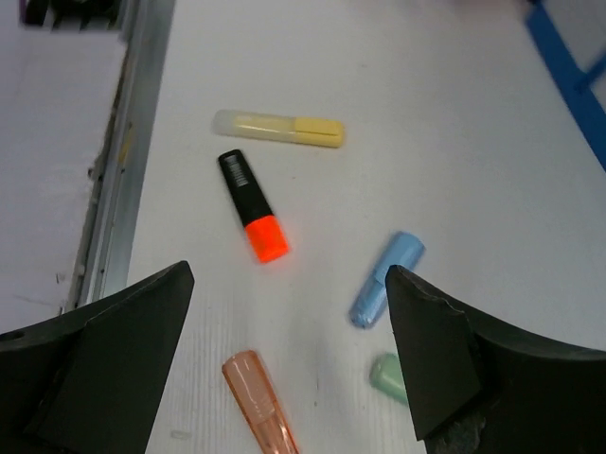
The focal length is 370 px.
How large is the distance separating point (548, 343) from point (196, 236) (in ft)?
0.904

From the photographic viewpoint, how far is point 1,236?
0.308m

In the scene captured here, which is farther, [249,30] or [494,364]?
[249,30]

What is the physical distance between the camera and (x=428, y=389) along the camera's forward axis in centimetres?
10.3

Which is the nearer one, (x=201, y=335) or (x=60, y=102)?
(x=201, y=335)

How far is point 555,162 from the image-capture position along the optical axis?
1.102 feet

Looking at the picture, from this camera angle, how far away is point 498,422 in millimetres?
68

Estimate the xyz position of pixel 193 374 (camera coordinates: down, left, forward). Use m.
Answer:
(0.106, 0.082, 0.276)

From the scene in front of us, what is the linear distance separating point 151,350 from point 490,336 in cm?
9.6

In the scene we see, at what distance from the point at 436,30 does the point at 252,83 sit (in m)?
0.203

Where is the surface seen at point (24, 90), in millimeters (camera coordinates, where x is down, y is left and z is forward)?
(-140, 274, 360)

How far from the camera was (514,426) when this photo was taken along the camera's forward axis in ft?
0.212

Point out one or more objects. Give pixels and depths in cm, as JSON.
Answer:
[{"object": "silver rail", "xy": [114, 161], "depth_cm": 34.5}]

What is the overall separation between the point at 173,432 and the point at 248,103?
287mm

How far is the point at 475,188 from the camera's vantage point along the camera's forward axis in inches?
12.87

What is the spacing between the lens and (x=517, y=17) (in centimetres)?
39.5

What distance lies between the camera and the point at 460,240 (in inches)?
12.24

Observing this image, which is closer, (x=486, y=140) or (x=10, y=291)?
(x=10, y=291)
